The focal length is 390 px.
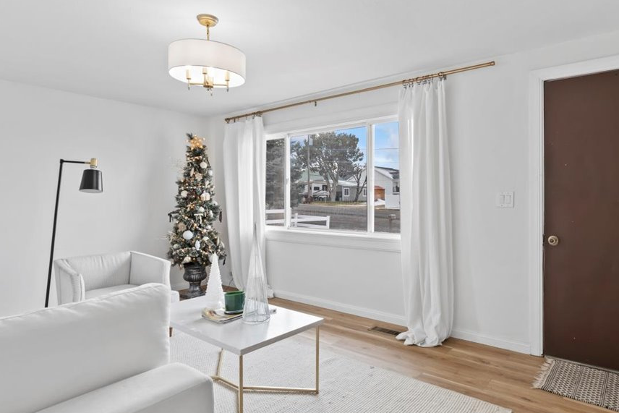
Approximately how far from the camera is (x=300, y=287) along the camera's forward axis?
4730 millimetres

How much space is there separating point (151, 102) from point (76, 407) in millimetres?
4405

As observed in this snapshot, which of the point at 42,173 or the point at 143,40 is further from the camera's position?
the point at 42,173

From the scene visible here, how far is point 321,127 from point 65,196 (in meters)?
2.95

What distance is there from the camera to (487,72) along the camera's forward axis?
10.2 ft

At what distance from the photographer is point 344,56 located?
10.4 feet

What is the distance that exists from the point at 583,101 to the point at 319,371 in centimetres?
282

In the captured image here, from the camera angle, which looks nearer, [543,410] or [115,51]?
[543,410]

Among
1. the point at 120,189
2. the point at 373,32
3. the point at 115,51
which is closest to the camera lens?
the point at 373,32

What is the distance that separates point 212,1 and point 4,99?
3122mm

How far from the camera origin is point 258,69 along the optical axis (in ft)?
11.7

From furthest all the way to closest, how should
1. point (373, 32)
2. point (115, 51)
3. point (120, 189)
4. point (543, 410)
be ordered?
1. point (120, 189)
2. point (115, 51)
3. point (373, 32)
4. point (543, 410)

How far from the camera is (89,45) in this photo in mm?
3150

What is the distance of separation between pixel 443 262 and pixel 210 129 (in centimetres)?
408

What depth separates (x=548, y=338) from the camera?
2.90 meters

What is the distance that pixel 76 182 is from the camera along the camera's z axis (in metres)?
4.73

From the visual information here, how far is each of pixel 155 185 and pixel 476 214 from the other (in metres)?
4.10

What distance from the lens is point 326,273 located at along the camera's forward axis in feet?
14.5

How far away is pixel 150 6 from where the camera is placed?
243 centimetres

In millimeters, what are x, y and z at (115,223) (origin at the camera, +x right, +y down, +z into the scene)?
(-2335, 201, 5011)

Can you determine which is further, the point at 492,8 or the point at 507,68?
the point at 507,68

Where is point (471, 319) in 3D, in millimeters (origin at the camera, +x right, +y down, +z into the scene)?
(1442, 992, 3304)

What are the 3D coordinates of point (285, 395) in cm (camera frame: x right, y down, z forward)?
(-14, 124, 261)
